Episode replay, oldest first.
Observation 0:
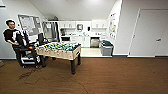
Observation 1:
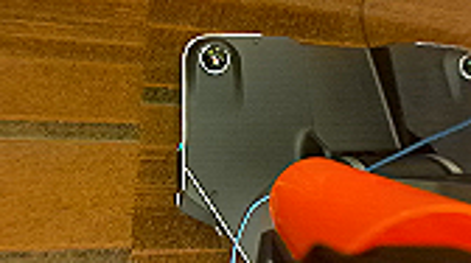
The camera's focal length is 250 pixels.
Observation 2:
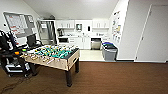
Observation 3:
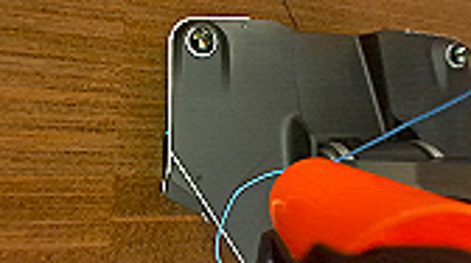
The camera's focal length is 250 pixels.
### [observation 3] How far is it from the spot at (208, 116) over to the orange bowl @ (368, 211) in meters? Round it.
about 0.35 m

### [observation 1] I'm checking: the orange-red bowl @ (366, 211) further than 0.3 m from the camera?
no

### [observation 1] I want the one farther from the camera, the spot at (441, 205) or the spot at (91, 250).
the spot at (91, 250)

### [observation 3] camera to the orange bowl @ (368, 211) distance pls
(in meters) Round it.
about 0.10 m

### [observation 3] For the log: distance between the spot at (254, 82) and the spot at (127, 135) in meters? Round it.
about 0.34 m

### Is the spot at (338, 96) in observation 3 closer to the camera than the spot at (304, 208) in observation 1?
no

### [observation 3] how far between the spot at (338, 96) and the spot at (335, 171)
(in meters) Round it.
about 0.43 m

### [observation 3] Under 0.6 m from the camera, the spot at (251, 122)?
yes

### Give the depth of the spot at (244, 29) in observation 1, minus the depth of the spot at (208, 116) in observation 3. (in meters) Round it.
0.28 m

